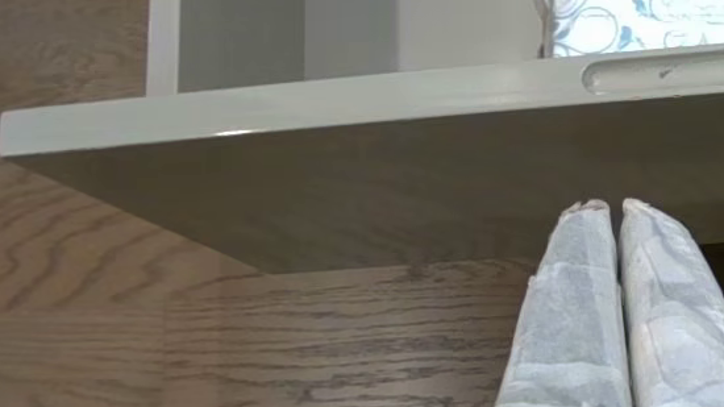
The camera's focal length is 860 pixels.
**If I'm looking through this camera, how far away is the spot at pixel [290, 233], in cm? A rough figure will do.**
around 47 cm

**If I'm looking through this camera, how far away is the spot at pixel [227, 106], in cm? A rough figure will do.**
around 34 cm

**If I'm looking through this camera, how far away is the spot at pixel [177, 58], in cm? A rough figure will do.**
around 41 cm

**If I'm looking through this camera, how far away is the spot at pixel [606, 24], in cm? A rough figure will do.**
around 48 cm

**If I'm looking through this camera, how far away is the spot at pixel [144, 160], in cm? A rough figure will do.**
around 36 cm

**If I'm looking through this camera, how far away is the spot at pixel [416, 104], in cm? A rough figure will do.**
around 31 cm

